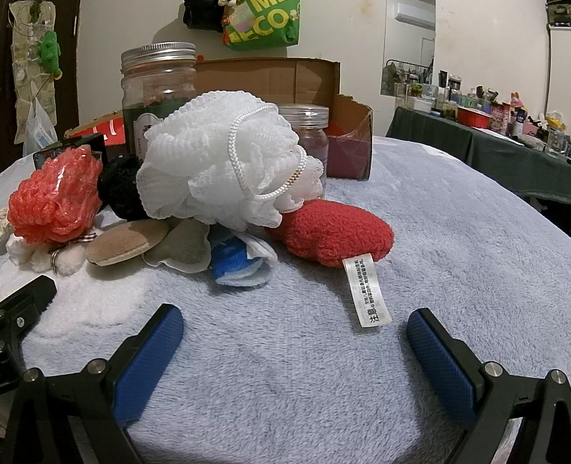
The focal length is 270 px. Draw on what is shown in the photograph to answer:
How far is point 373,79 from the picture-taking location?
3.841ft

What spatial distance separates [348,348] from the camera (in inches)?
3.70

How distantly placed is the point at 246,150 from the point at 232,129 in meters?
0.010

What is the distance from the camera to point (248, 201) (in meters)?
0.112

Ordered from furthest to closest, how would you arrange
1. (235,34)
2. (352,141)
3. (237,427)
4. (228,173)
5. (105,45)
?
(105,45) > (235,34) > (352,141) > (228,173) > (237,427)

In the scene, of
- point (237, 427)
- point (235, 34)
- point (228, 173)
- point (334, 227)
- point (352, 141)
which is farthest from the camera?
point (235, 34)

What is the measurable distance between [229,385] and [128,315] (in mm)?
57

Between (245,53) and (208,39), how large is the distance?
0.689ft

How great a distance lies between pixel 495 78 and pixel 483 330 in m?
1.804

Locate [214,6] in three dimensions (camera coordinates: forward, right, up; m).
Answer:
(0.846, -0.314, 0.970)

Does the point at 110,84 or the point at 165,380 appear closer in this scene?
the point at 165,380

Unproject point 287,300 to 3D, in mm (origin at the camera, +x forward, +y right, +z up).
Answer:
(116, 1, -30)

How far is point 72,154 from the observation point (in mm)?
132

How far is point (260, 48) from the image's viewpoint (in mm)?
1022

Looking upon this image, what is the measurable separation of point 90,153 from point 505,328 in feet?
0.852

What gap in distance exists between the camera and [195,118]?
11.3cm

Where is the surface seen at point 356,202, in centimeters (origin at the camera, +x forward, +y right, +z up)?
(21.1, 5.6, 2.4)

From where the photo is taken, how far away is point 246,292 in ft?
0.393

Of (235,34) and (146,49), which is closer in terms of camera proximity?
(146,49)

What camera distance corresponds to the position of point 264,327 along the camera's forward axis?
0.103 meters

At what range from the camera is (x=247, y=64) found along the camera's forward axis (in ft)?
1.382

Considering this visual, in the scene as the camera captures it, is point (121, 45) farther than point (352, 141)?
Yes

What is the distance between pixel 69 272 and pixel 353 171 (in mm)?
249
